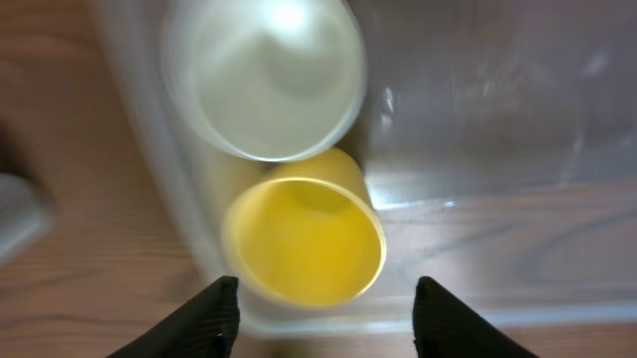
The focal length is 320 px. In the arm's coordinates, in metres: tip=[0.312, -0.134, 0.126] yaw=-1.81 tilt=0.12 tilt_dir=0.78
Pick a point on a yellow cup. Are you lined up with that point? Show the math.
Yellow cup: pixel (302, 267)
Going straight down, the gripper lands at: (338, 164)
Error right in the picture ≈ -0.017 m
Error up in the picture ≈ -0.046 m
Picture right, in the arm's axes = (cos(yaw), sin(yaw)) = (cos(-1.81), sin(-1.81)) = (-0.237, -0.972)
Picture up, in the arm's axes = (-sin(yaw), cos(yaw)) = (0.972, -0.237)
Move = error right · picture right + error up · picture up = -0.017 · (-0.237, -0.972) + (-0.046) · (0.972, -0.237) = (-0.041, 0.027) m
Target = tip + move = (0.312, -0.134) + (-0.041, 0.027) = (0.271, -0.107) m
Distance to move = √((-0.041)² + 0.027²) = 0.049 m
Lined up (within 0.02 m)? 0.049 ≥ 0.02, so no
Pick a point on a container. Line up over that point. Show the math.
Container: pixel (496, 118)
Going straight down, the gripper lands at: (338, 164)
Error right in the picture ≈ 0.098 m
Error up in the picture ≈ 0.026 m
Picture right, in the arm's axes = (cos(yaw), sin(yaw)) = (cos(-1.81), sin(-1.81)) = (-0.237, -0.972)
Picture up, in the arm's axes = (-sin(yaw), cos(yaw)) = (0.972, -0.237)
Move = error right · picture right + error up · picture up = 0.098 · (-0.237, -0.972) + 0.026 · (0.972, -0.237) = (0.002, -0.101) m
Target = tip + move = (0.312, -0.134) + (0.002, -0.101) = (0.314, -0.235) m
Distance to move = √(0.002² + (-0.101)²) = 0.101 m
Already lined up (within 0.02 m)? 0.101 ≥ 0.02, so no
